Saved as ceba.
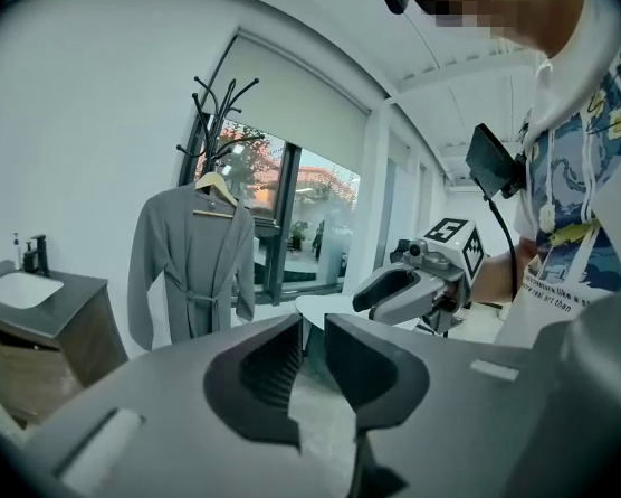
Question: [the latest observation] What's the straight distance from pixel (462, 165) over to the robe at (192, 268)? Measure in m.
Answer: 4.20 meters

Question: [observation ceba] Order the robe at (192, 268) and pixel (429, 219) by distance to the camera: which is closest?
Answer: the robe at (192, 268)

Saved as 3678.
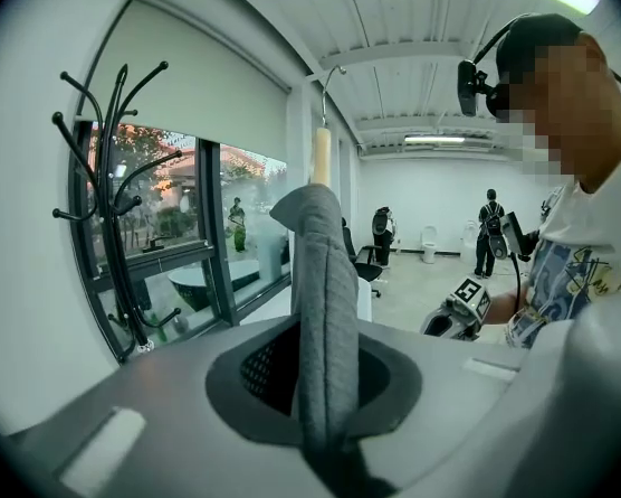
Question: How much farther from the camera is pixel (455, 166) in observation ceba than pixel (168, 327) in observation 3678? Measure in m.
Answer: 1.56 meters

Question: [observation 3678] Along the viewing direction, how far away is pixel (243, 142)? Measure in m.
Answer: 0.99 meters

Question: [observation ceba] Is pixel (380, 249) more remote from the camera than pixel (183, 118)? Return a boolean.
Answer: true

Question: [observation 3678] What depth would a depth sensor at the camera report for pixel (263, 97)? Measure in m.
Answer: 1.05 meters

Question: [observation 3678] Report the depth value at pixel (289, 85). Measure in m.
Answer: 1.25 meters

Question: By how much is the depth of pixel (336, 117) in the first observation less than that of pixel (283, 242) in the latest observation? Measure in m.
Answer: 0.57 meters

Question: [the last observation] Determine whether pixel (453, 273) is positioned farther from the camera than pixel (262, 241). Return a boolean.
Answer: true

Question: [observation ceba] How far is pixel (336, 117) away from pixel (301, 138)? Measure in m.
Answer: 0.50 meters

